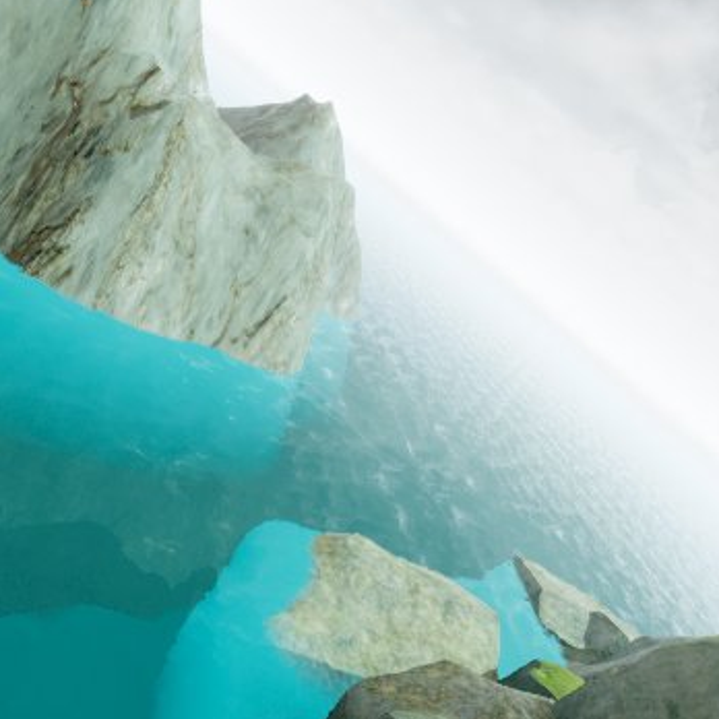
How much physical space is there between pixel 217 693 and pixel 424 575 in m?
8.30

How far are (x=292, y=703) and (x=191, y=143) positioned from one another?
1534cm

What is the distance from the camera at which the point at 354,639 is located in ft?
49.7

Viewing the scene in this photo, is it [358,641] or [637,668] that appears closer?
[637,668]

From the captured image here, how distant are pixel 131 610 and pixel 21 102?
16164 millimetres

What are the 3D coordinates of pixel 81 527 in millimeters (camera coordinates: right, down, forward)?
(-9177, 5573, 20287)

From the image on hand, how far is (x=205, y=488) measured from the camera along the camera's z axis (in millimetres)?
24898

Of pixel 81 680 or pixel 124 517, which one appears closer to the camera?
pixel 81 680

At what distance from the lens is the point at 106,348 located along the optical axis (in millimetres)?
19803

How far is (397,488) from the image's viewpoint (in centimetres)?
5476

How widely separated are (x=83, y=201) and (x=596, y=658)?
22.6 m

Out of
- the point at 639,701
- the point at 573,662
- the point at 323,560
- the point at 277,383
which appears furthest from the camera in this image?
the point at 277,383

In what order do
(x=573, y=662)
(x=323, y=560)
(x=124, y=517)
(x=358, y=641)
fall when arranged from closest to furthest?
(x=358, y=641), (x=323, y=560), (x=124, y=517), (x=573, y=662)

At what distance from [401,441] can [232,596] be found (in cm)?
4286

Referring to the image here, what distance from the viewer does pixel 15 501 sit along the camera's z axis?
18796 mm

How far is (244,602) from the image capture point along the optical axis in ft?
47.1

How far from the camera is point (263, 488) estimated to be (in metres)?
28.7

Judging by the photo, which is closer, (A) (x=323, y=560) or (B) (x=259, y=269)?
(A) (x=323, y=560)

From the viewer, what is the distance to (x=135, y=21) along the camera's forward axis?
731 inches

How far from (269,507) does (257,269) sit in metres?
12.3

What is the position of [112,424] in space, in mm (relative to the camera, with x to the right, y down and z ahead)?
(-8203, 2188, 20721)

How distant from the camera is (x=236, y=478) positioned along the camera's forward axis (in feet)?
85.8

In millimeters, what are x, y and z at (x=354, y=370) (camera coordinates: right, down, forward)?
(-920, 1305, 62522)
